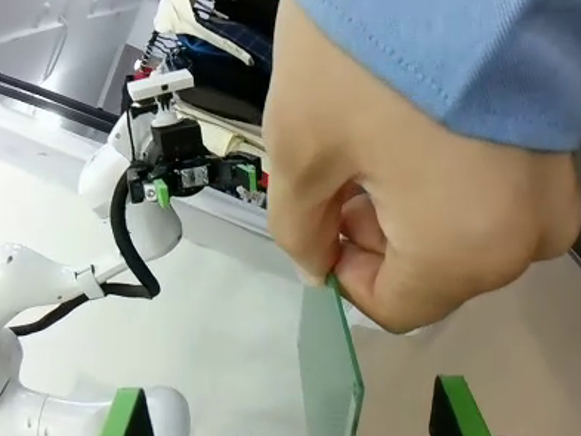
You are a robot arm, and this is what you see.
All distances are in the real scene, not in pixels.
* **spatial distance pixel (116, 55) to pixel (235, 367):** 4.78 m
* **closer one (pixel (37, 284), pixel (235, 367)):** pixel (37, 284)
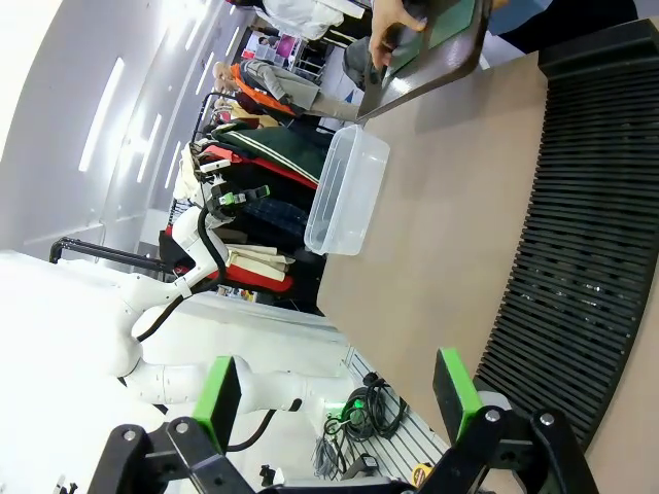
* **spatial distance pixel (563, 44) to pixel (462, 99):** 0.29 m
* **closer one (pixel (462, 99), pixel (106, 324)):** pixel (462, 99)
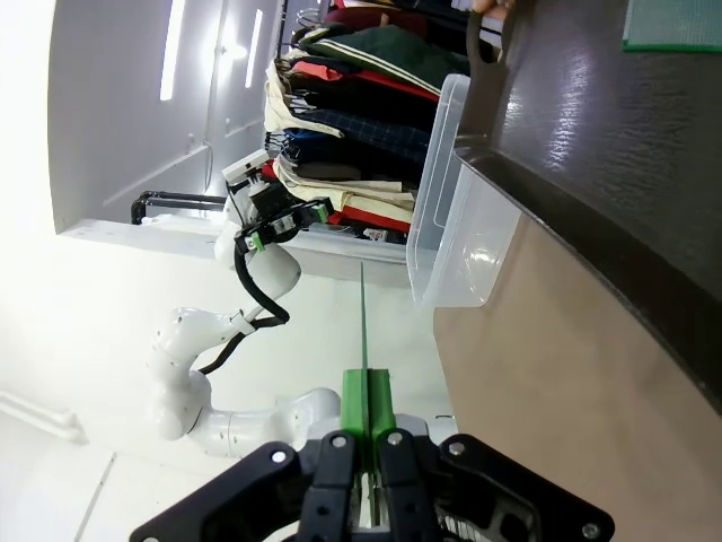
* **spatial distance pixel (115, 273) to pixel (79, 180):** 0.62 m
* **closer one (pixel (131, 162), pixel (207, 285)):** pixel (207, 285)
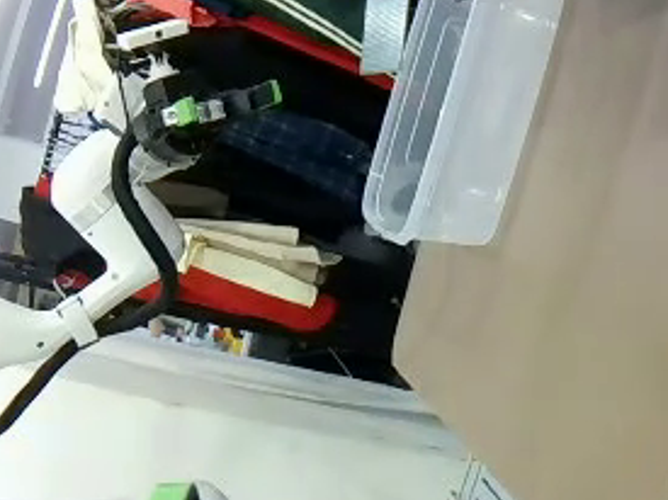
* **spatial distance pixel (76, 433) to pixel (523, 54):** 1.52 m
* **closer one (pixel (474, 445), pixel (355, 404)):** pixel (474, 445)
